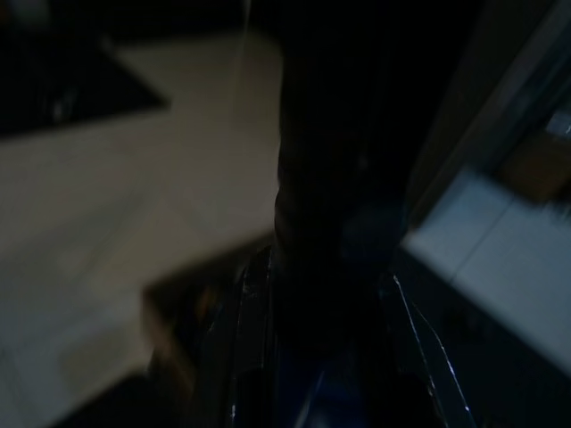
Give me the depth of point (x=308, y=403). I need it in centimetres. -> 7.9
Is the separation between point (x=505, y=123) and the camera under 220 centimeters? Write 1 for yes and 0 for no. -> 1
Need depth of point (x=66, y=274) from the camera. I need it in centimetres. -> 76.4
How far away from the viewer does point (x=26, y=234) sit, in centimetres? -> 80.9
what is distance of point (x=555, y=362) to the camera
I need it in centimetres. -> 84.6
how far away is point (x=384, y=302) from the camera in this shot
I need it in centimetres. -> 7.1
